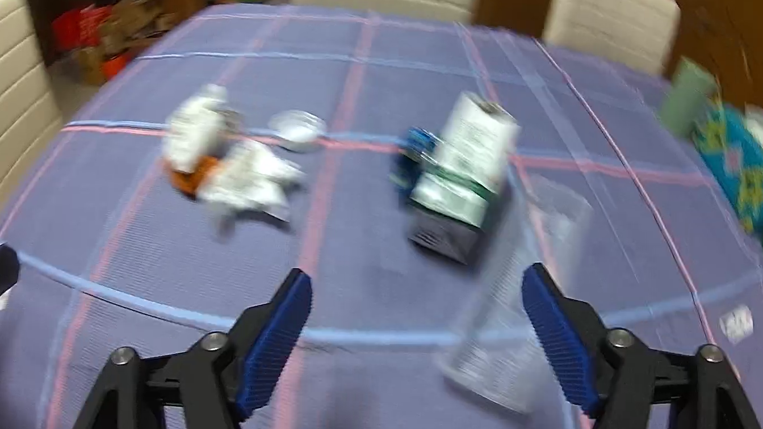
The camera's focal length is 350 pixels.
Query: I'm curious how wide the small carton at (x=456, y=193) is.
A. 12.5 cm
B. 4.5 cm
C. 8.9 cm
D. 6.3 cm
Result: B.
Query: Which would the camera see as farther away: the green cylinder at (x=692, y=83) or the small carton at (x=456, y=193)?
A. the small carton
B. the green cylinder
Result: B.
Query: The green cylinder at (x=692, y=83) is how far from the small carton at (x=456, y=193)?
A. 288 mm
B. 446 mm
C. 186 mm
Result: B.
